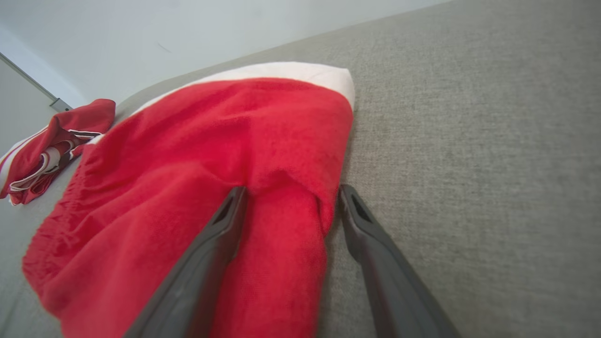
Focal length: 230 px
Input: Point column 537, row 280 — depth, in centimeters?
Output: 6.3 centimetres.
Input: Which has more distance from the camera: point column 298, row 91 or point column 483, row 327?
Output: Point column 298, row 91.
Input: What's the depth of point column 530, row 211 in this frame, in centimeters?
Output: 7.2 centimetres.
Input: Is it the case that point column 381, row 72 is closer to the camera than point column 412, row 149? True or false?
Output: False.
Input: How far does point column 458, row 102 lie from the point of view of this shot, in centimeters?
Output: 10.8 centimetres.
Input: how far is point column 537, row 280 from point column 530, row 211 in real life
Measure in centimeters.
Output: 2.2 centimetres.
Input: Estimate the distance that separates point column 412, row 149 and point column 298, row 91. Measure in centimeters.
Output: 6.0 centimetres.
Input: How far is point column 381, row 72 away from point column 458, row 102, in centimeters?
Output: 5.5 centimetres.
